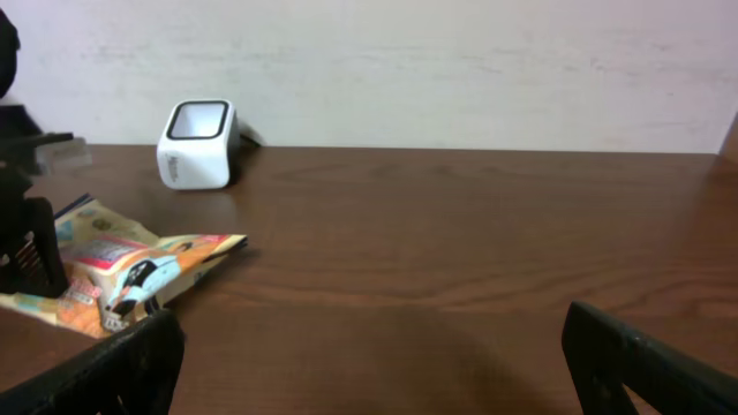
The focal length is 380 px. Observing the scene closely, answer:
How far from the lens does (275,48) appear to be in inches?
20.46

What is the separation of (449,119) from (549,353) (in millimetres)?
379

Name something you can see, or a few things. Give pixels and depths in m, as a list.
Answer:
- wall (461, 58): 0.520 m

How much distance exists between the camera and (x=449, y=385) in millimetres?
254

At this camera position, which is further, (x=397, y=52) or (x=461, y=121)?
(x=461, y=121)

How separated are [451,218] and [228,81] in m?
0.376

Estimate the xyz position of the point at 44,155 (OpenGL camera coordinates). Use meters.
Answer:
(-0.237, 0.038, -0.273)

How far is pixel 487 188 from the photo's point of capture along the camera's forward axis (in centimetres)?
48.9

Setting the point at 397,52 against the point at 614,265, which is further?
the point at 397,52

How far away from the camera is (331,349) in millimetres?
279

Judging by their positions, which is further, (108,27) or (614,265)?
(108,27)

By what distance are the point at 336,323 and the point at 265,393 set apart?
0.242 ft

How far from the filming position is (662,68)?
0.520 m

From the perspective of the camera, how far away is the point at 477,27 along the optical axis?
0.498 meters

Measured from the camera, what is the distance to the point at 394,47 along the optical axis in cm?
51.4

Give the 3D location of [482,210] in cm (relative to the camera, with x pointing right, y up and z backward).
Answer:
(13.8, -0.5, -44.2)

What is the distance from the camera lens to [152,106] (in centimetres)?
57.0

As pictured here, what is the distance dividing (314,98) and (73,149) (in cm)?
32.5
